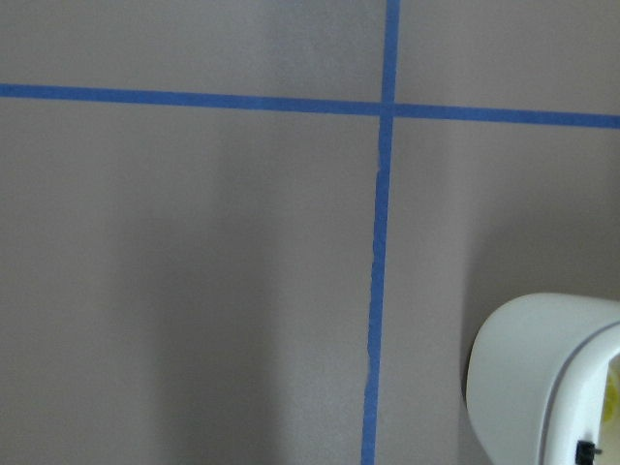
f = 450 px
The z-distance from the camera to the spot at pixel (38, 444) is 34 cm.
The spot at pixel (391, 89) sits 33 cm from the camera.
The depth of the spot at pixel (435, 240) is 34 cm.
